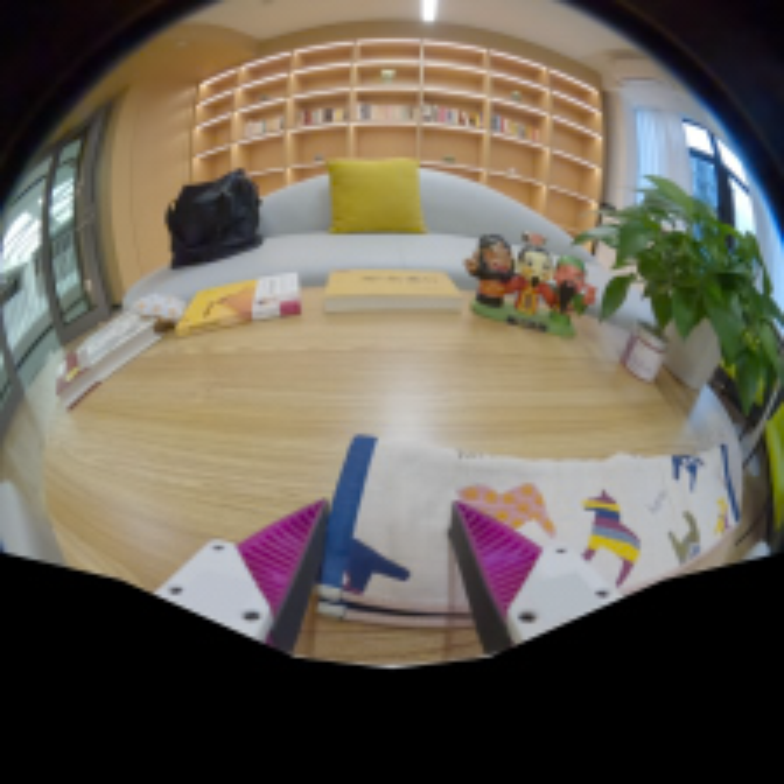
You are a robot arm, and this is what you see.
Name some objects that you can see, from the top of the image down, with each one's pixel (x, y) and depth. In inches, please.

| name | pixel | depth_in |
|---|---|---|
| yellow pillow | [379, 194] | 42.6 |
| grey sofa | [456, 211] | 47.7 |
| black bag | [208, 222] | 30.5 |
| colorful cartoon figurine | [491, 264] | 15.9 |
| colorful cartoon figurine | [533, 264] | 15.3 |
| yellow book | [344, 288] | 17.5 |
| colorful cartoon figurine | [568, 292] | 15.4 |
| white book | [274, 295] | 17.3 |
| yellow book | [225, 306] | 16.5 |
| small glass jar | [645, 351] | 12.7 |

